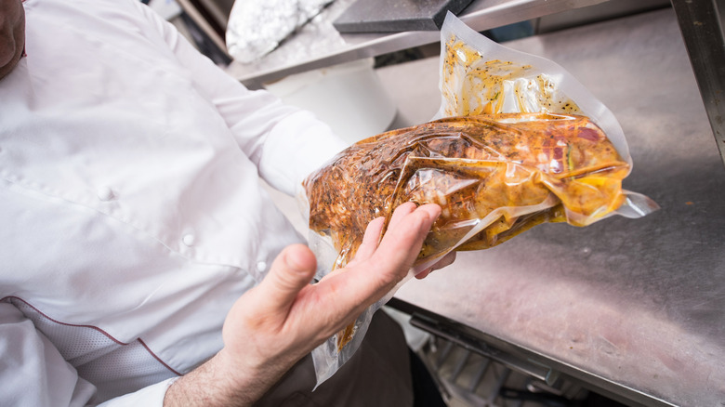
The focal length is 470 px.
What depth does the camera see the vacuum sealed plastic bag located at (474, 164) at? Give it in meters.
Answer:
The vacuum sealed plastic bag located at (474, 164) lies at roughly 0.457 m from the camera.
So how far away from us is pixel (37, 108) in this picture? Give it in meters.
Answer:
Relative to the camera, pixel (37, 108) sits at a depth of 0.515 m.
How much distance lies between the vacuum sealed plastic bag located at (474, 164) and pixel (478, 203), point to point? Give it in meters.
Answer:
The vacuum sealed plastic bag located at (474, 164) and pixel (478, 203) are 0.039 m apart.
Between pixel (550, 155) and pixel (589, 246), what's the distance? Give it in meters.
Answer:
distance from pixel (550, 155) to pixel (589, 246) is roughly 0.319 m
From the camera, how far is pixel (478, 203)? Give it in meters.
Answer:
From where the picture was taken, pixel (478, 203) is about 0.466 m away.
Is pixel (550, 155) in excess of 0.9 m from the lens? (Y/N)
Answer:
N
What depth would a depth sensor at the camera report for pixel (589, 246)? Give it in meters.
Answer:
The photo places pixel (589, 246) at a depth of 0.682 m.
